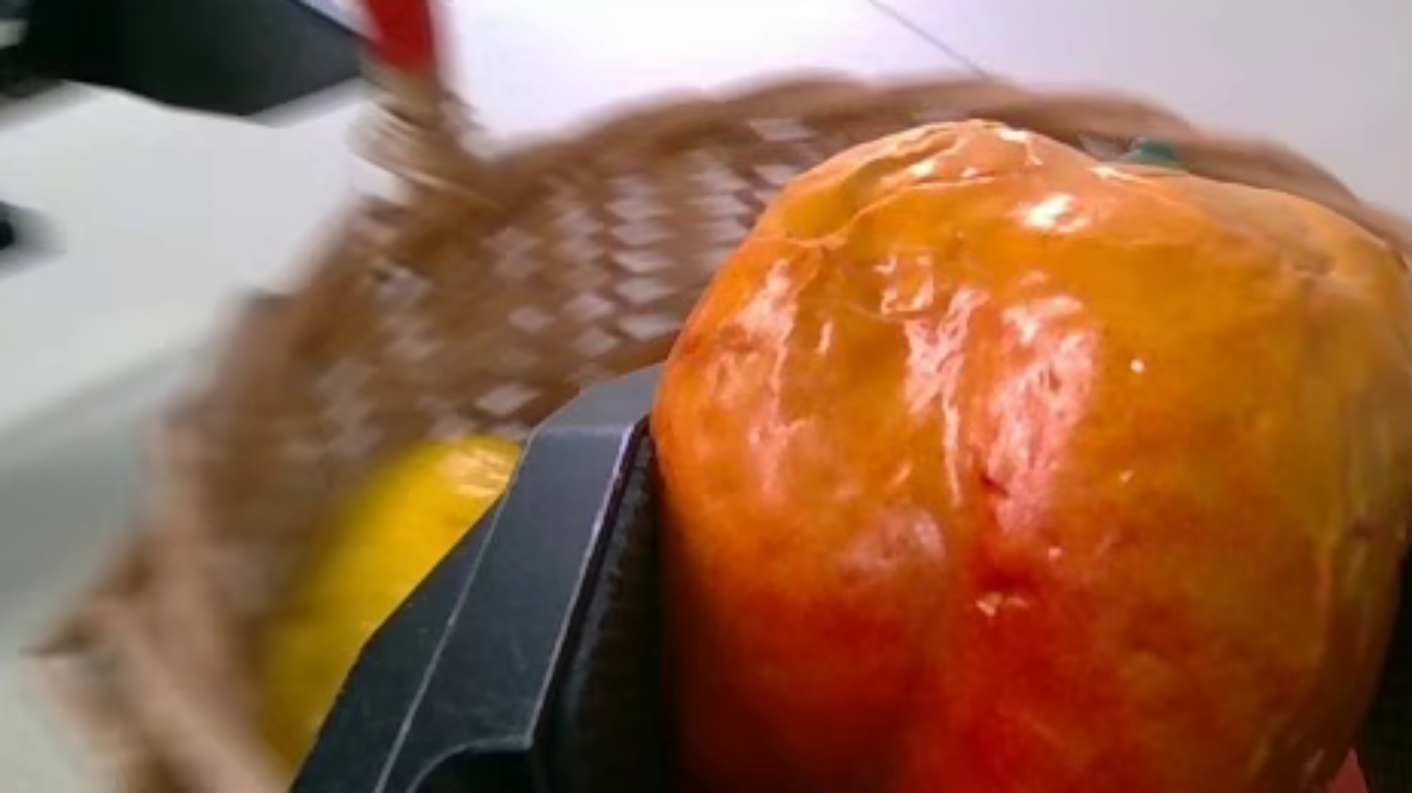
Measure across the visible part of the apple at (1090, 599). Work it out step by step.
Actual size ≈ 4.4 cm
Endpoints: (666, 599), (1398, 599)
Apparent size = 1398 − 666 = 732 px
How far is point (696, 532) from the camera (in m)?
0.072
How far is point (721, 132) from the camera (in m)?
0.248
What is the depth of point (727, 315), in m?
0.077
